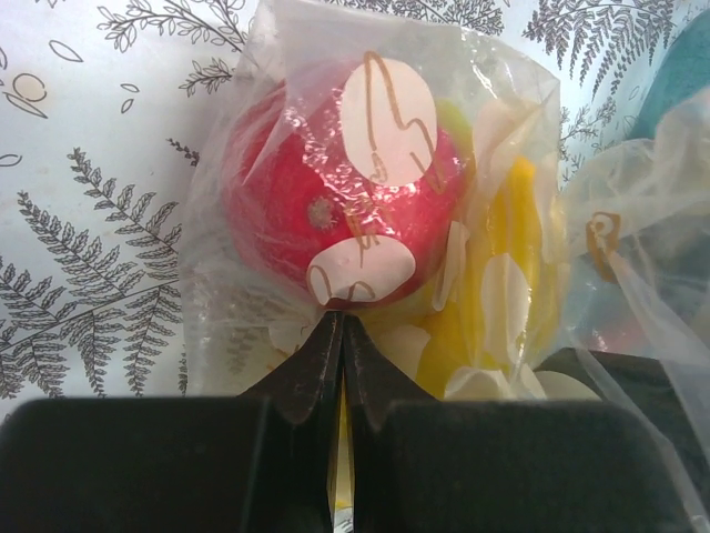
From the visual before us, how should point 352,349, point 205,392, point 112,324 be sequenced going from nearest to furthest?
point 352,349 < point 112,324 < point 205,392

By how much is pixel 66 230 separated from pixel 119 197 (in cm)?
1.9

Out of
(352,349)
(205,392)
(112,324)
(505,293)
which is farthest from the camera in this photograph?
(205,392)

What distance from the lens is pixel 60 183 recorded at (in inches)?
5.18

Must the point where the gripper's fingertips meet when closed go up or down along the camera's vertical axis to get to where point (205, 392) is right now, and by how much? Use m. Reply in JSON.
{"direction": "down", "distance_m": 0.033}

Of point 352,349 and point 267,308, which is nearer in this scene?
point 352,349

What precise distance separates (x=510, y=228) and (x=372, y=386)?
7.5 centimetres

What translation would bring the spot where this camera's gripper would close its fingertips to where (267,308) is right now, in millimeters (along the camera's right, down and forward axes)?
(-28, -4, 15)

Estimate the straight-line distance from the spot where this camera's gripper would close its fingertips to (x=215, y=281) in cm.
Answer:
5.2

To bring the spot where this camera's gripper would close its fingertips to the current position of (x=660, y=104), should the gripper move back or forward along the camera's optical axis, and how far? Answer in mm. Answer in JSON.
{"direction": "forward", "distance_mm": 163}

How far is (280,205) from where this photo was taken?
116 millimetres

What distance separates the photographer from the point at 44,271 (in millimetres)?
137

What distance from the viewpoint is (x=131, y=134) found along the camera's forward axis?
13.8cm

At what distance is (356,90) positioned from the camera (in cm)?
10.7

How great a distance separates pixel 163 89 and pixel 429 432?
143 millimetres

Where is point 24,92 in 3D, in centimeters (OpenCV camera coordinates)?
(-9.0, -5.0, 12.0)

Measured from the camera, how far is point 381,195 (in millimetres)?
113

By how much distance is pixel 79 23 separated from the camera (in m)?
0.122

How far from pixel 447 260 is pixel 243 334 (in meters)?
0.086

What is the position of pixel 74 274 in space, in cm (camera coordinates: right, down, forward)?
(-8.9, 0.1, 14.2)

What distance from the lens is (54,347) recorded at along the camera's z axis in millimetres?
145

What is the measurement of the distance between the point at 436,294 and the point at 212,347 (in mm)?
93

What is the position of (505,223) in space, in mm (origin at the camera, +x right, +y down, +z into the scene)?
(48, -14, 132)

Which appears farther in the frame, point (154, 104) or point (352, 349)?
point (154, 104)

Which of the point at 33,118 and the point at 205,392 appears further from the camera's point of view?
the point at 205,392

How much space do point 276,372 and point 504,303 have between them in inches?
2.95

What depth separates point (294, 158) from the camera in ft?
0.364
